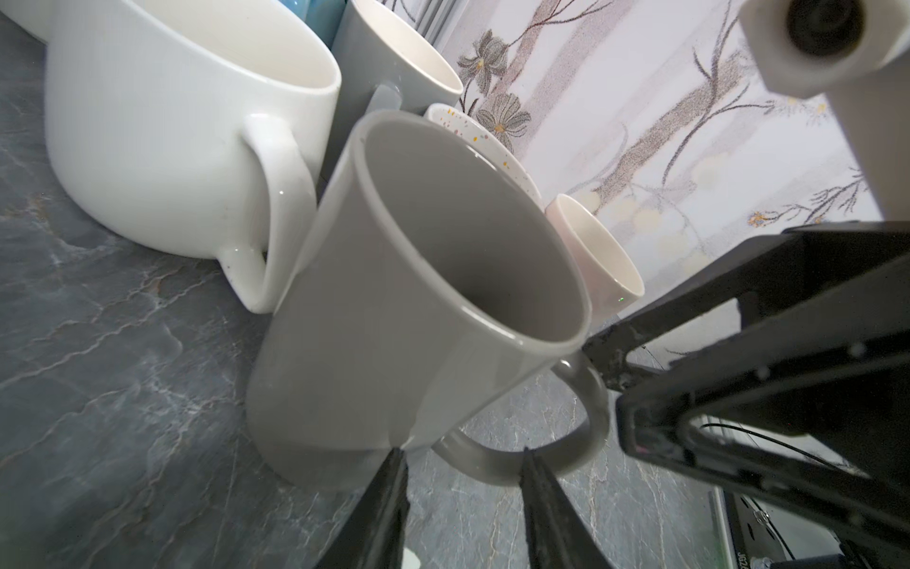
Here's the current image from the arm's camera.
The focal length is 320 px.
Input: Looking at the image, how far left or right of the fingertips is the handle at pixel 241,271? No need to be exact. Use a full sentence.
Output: The lateral move that lines the hand up with the handle at pixel 241,271 is 0.10 metres to the left.
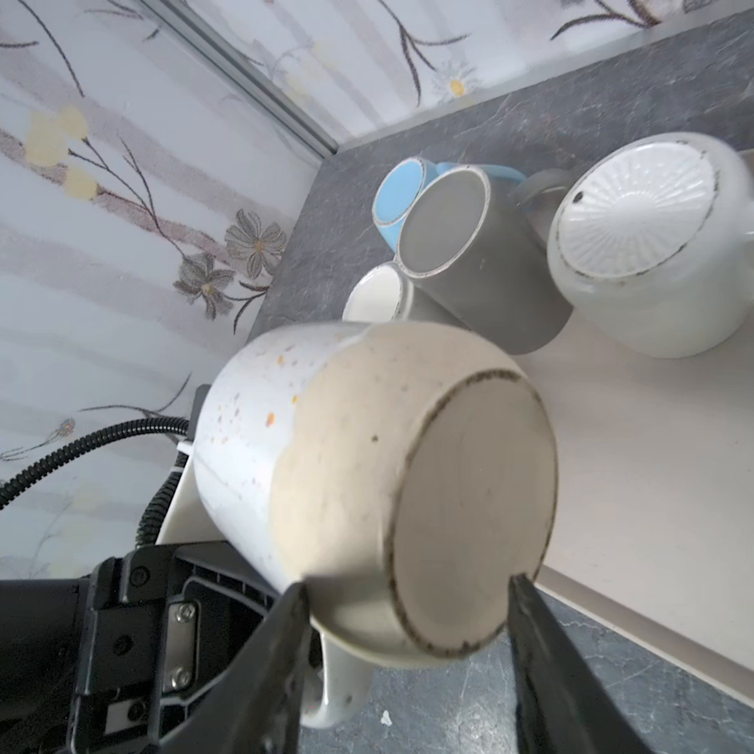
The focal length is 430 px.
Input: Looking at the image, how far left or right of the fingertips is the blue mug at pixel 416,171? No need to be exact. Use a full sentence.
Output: The lateral move that lines the hand up with the blue mug at pixel 416,171 is 0.01 metres to the right.
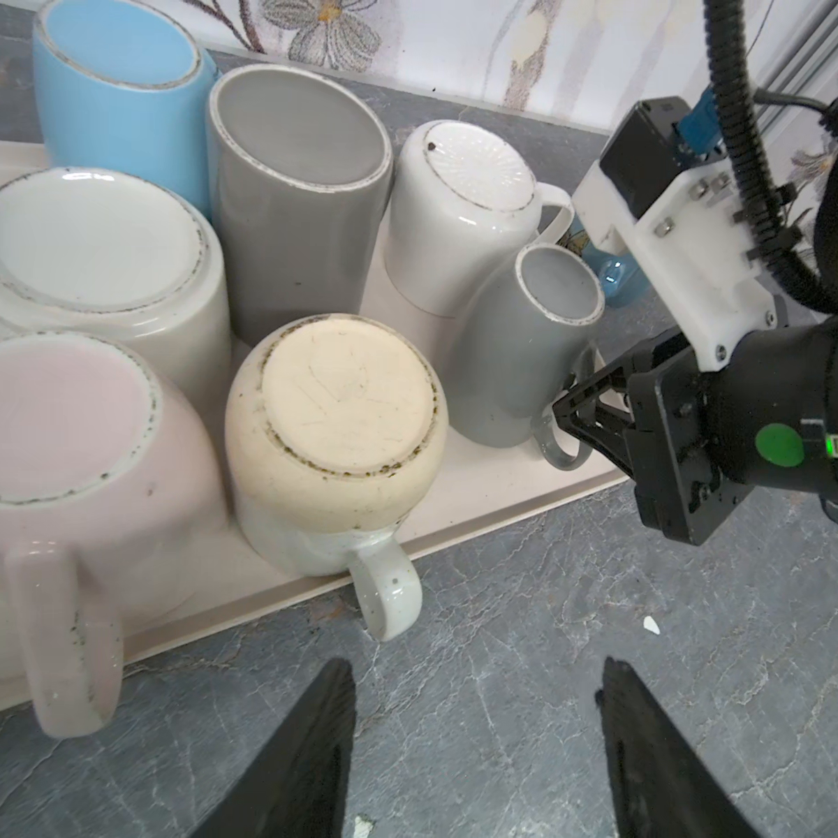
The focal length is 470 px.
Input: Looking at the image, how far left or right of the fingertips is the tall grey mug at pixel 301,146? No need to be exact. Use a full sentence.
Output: The lateral move that lines the hand up with the tall grey mug at pixel 301,146 is 0.07 metres to the left.
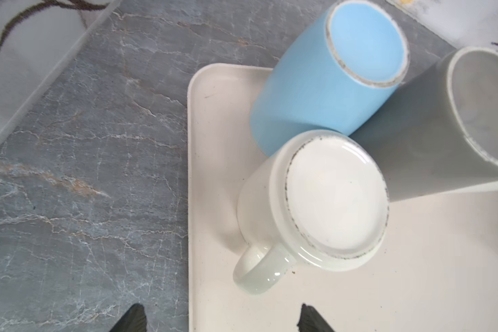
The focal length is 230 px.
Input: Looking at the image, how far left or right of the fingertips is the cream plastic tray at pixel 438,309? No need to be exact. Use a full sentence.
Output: The lateral move that lines the hand up with the cream plastic tray at pixel 438,309 is 0.21 metres to the right.
